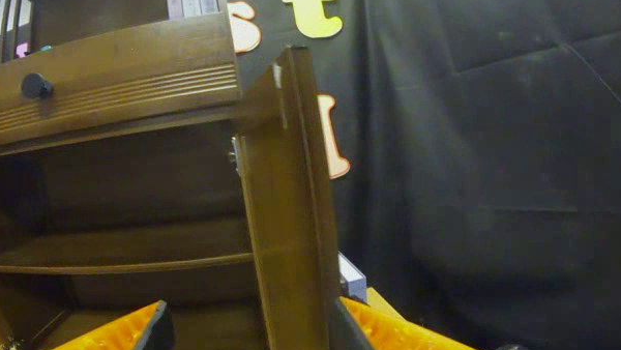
Operator: Which object, pixel x=295, y=18 or the small box near x=351, y=278, has more distance to the camera?
Robot: Pixel x=295, y=18
Operator: Which object, pixel x=346, y=68 or pixel x=275, y=162, has more distance to the camera?
Robot: Pixel x=346, y=68
Operator: Which object, pixel x=135, y=10 or pixel x=126, y=85, has more distance to the camera?
Robot: Pixel x=135, y=10
Operator: what is distance of pixel x=37, y=37 to the camera
Report lengths in mm.
Robot: 601 mm
Operator: Could you estimate how far pixel x=61, y=22 is from the camera (mm)?
Robot: 615 mm
Operator: What's the length of the vector from the small box near x=351, y=278 to pixel x=37, y=37 (mm)?
Robot: 1034 mm
